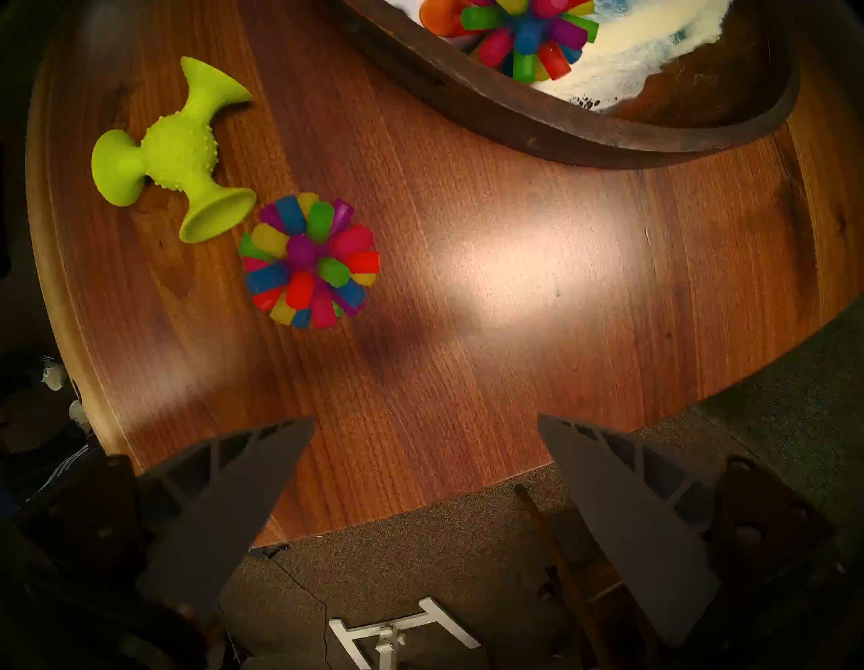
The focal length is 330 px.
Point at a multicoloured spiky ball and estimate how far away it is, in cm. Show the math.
Location: (310, 263)
Edges: (287, 196), (333, 326)
Apparent size = √((333 - 287)² + (326 - 196)²) = 138 px
Actual size ≈ 6.9 cm
Distance from the camera = focal length · actual size / apparent size = 330 · 6.9 / 138 = 16.5 cm
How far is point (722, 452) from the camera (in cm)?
113.4
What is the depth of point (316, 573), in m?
1.198
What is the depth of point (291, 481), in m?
0.248
